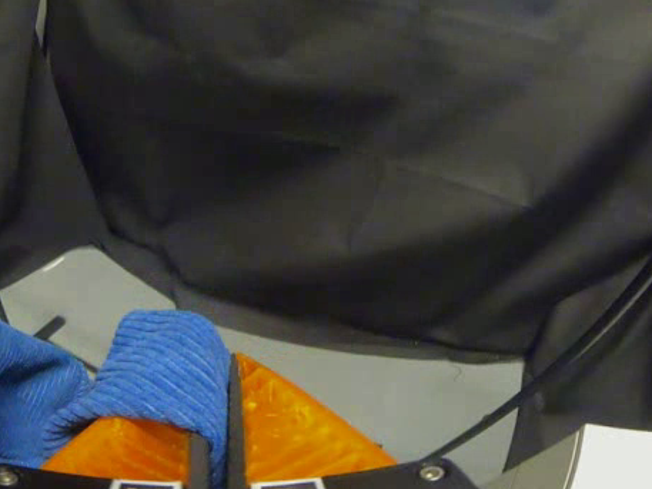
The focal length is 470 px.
What is the depth value of the point at 434,63?
838 mm
Calculate the distance from the point at 363,394 to the point at 505,70.
838 mm
The point at 351,408 to the point at 163,417, how far?
950 mm
What is the direct line distance between the point at 286,32 and the point at 434,63?
313 mm
Please identify which of the point at 505,70 and the point at 351,408 is nearest the camera.
The point at 505,70
